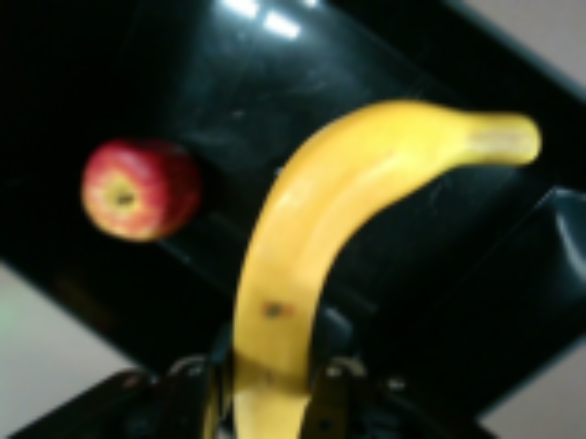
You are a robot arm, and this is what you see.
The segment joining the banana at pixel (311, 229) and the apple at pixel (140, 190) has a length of 13.4 cm.
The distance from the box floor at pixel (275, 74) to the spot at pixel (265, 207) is 14.1 cm.
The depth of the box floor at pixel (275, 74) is 23.9 cm.
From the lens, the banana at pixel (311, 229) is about 12.7 cm away.
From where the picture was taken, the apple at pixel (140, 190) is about 21.4 cm away.
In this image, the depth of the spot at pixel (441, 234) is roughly 24.3 cm.
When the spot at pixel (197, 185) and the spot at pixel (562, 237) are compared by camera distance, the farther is the spot at pixel (197, 185).
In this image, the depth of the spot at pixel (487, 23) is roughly 12.7 cm.
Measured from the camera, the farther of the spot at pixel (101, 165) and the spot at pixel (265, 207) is the spot at pixel (101, 165).
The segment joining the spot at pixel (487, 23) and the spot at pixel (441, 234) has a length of 14.4 cm.
